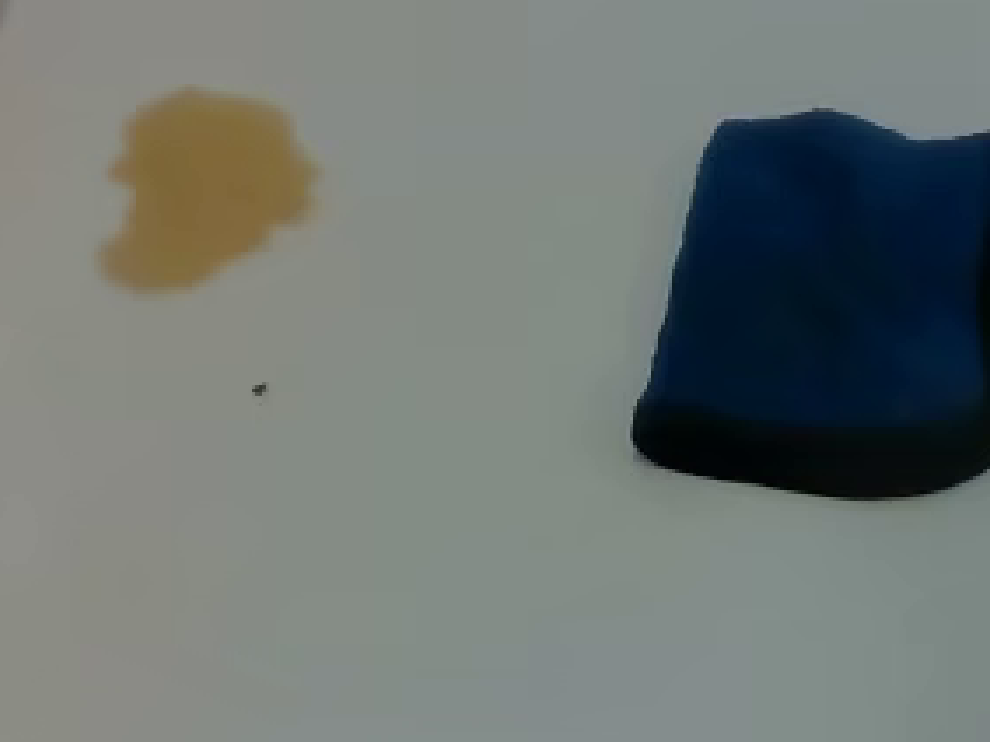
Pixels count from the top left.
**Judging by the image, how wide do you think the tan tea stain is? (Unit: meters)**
0.061

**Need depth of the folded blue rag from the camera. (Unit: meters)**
0.585

